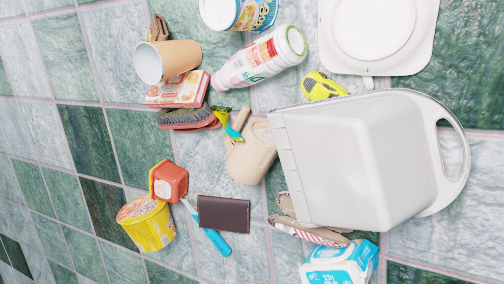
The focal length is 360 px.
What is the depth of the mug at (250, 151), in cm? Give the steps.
Edge pixels: (266, 119), (232, 178)
Physical size across the line of sight ≈ 13.2 cm
Size in the image = √((266 − 232)² + (178 − 119)²) = 68 px
Depth = focal length × physical size / size in the image = 360 × 13.2 / 68 = 69.9 cm
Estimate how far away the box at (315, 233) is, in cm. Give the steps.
Edge pixels: (276, 200), (349, 243)
Physical size across the line of sight ≈ 16.3 cm
Size in the image = √((349 − 276)² + (243 − 200)²) = 85 px
Depth = focal length × physical size / size in the image = 360 × 16.3 / 85 = 69.0 cm
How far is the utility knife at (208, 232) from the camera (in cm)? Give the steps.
Edge pixels: (182, 198), (229, 254)
Physical size across the line of sight ≈ 17.7 cm
Size in the image = √((229 − 182)² + (254 − 198)²) = 73 px
Depth = focal length × physical size / size in the image = 360 × 17.7 / 73 = 87.3 cm
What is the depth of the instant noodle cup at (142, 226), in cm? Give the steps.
Edge pixels: (131, 200), (167, 244)
Physical size across the line of sight ≈ 15.1 cm
Size in the image = √((167 − 131)² + (244 − 200)²) = 57 px
Depth = focal length × physical size / size in the image = 360 × 15.1 / 57 = 95.4 cm
